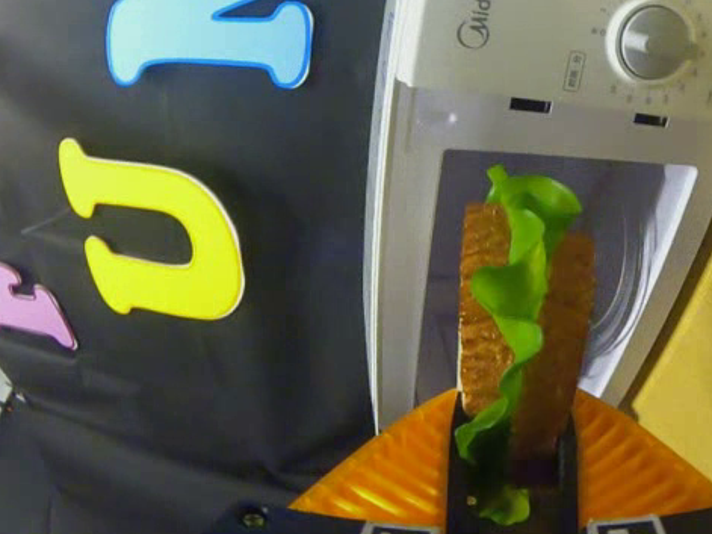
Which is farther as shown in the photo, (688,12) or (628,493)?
(688,12)

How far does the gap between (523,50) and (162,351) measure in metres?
0.807

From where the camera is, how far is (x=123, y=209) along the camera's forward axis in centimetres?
65.6

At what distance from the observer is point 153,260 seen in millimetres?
701

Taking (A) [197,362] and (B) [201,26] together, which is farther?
(A) [197,362]

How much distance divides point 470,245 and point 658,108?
15.3 cm

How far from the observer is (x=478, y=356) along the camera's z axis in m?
0.115

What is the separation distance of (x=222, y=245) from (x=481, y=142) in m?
0.506

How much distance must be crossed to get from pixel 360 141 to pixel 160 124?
0.910 ft

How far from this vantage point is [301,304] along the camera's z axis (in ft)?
2.394

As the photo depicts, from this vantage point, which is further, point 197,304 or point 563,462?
point 197,304

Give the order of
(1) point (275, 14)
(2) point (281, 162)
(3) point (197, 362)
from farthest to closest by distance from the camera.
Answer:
1. (3) point (197, 362)
2. (2) point (281, 162)
3. (1) point (275, 14)

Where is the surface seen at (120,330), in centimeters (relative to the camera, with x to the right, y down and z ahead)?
(-43.6, 14.3, 79.9)

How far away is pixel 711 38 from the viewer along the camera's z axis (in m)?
0.158

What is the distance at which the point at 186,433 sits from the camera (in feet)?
2.726

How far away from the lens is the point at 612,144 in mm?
232

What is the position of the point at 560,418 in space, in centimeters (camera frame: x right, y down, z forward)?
(4.6, 4.4, 10.6)

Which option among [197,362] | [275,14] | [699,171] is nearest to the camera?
[699,171]

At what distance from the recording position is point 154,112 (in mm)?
580

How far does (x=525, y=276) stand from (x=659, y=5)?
167mm

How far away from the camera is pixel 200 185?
24.34 inches

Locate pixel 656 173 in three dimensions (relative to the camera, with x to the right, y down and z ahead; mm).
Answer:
(206, -70, 280)

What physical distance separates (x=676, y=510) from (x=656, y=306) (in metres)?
0.309
